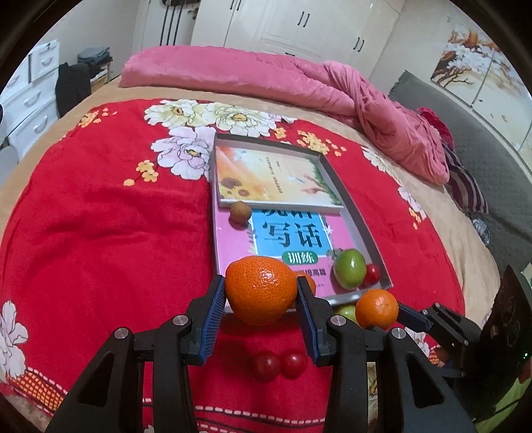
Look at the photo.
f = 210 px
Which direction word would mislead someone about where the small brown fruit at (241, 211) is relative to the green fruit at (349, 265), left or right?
right
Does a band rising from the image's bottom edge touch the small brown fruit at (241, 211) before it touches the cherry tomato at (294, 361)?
no
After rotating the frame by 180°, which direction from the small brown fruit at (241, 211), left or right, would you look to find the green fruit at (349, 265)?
left
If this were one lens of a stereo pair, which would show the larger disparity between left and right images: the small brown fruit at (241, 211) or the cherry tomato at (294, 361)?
the cherry tomato
